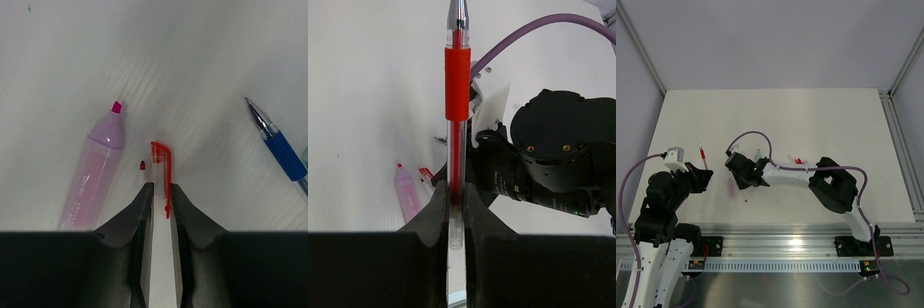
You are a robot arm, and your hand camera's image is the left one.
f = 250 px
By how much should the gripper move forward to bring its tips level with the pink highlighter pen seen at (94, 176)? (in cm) 1.0 cm
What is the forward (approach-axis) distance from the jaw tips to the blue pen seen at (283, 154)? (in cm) 0.9 cm
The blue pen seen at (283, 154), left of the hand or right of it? right
